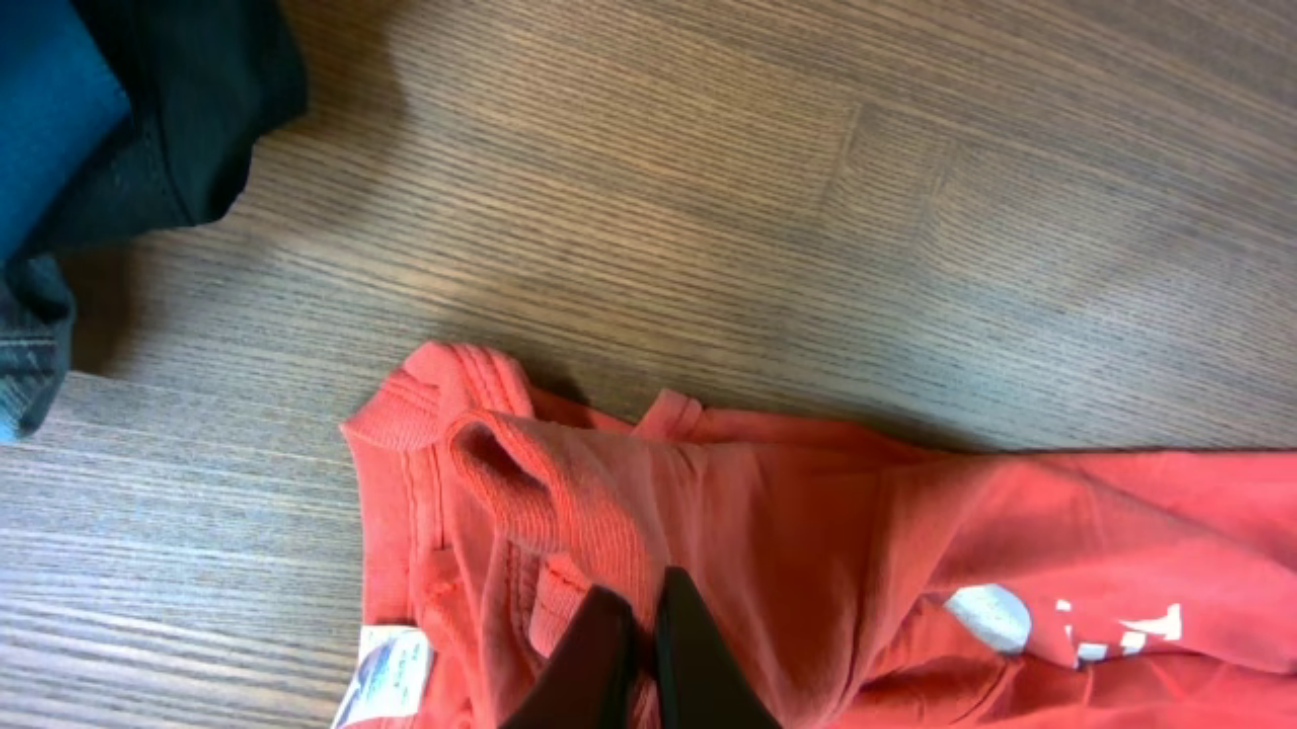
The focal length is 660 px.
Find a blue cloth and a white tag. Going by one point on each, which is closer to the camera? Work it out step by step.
Blue cloth: at (61, 90), depth ≈ 11.6 cm
White tag: at (386, 691), depth ≈ 21.4 cm
Depths: 11.6 < 21.4
Answer: blue cloth
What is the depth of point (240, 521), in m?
0.20
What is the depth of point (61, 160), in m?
0.12
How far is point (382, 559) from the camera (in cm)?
21.1
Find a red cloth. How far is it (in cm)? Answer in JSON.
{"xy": [858, 543], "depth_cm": 22.4}
